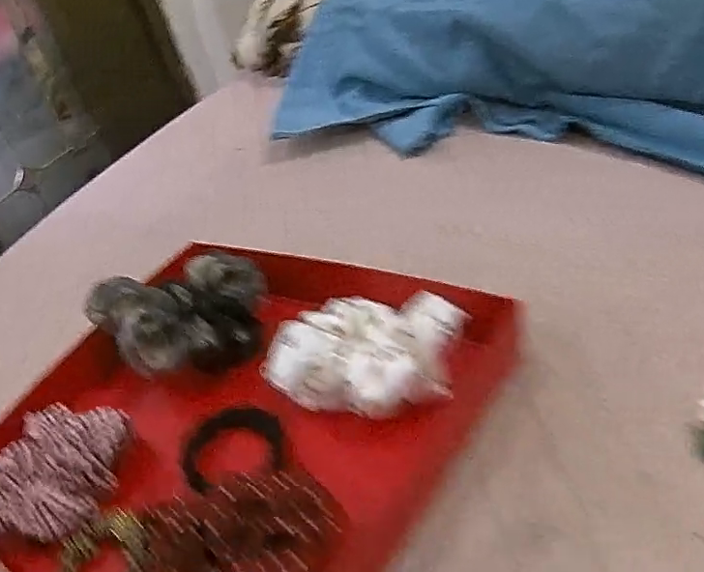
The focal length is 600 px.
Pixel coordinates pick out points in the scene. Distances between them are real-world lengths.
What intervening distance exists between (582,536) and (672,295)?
0.552 feet

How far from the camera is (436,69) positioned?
55.8 cm

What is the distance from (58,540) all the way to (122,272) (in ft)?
0.906

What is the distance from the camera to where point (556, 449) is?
0.789ft

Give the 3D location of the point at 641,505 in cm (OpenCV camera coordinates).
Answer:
(11.8, 8.3, 20.8)

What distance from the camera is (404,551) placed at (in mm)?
216

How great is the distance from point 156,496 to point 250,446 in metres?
0.053

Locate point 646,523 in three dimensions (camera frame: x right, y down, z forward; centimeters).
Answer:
(11.8, 8.8, 20.1)

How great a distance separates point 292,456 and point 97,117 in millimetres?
1055

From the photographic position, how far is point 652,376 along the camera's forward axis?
26.2cm

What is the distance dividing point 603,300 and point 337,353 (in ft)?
0.510

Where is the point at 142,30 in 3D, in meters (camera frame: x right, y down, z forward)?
(-0.426, -0.562, 1.118)

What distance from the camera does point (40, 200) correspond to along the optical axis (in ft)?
3.375

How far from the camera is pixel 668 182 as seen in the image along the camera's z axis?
412 mm

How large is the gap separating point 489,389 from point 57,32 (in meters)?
1.109

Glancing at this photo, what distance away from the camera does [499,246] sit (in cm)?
37.7

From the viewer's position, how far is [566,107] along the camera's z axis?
0.511m

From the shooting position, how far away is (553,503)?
21.9 cm

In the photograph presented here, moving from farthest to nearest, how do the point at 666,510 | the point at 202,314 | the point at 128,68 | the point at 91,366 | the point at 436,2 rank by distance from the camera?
the point at 128,68 → the point at 436,2 → the point at 91,366 → the point at 202,314 → the point at 666,510

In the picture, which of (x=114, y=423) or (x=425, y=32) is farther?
(x=425, y=32)

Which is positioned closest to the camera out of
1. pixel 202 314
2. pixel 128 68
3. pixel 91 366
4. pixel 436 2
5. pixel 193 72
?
pixel 202 314

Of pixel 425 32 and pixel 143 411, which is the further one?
pixel 425 32

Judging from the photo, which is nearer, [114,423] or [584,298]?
[114,423]
